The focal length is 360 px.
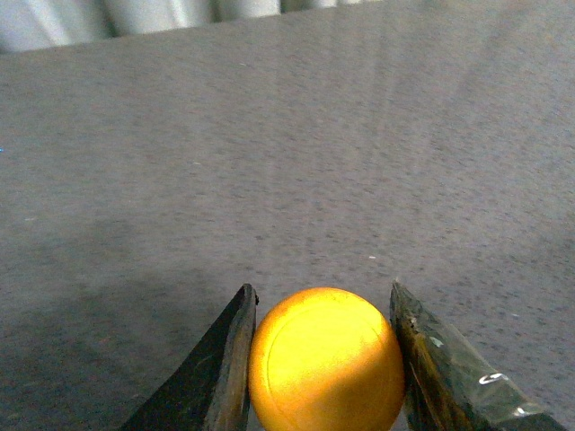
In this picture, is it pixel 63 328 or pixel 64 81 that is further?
pixel 64 81

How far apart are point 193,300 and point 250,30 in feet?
1.21

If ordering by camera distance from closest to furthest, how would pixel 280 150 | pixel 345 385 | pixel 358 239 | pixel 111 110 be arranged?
pixel 345 385
pixel 358 239
pixel 280 150
pixel 111 110

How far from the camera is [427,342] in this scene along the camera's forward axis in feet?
0.25

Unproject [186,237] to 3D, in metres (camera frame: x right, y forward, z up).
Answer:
(-0.073, 0.261, -0.012)

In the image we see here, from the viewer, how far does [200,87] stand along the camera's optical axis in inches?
14.88

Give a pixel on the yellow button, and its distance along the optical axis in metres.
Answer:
(325, 359), 0.077 metres

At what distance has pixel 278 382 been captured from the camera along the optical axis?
2.99 inches

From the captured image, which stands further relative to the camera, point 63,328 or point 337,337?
point 63,328

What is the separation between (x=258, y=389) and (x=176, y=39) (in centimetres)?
45.9

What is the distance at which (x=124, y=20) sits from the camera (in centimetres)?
41.8

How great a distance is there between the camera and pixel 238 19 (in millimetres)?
462

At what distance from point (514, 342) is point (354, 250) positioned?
4.47 inches

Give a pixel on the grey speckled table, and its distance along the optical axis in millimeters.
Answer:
(287, 161), 313 millimeters

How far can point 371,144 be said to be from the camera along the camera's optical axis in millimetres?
330

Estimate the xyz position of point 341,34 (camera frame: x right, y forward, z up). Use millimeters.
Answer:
(70, 457, 239)

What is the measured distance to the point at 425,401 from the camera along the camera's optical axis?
0.08 m

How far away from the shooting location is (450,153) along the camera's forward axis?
0.32 meters

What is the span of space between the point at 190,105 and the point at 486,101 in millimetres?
308
